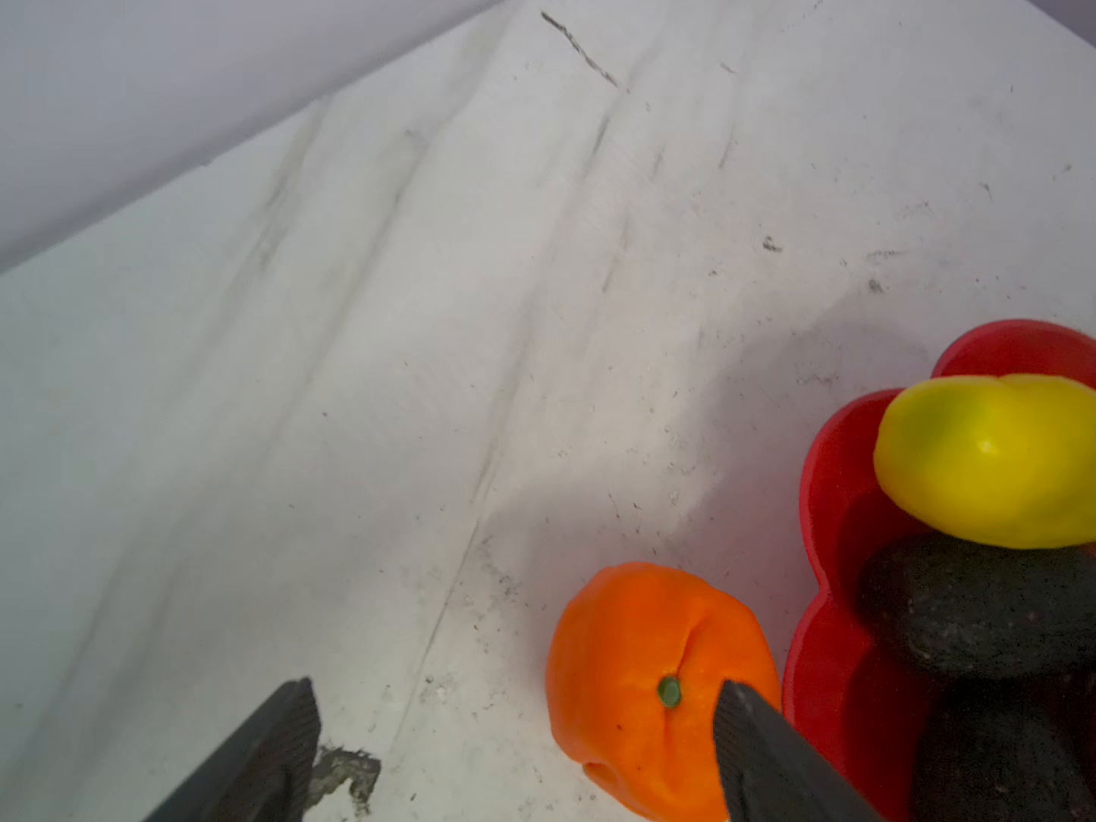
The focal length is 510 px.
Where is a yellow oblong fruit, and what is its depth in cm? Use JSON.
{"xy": [1012, 459], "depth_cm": 14.8}
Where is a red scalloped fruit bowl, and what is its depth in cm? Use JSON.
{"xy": [855, 700], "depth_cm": 19.7}
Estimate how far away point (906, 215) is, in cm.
28.2
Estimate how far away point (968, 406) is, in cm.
15.0
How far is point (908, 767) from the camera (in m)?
0.191
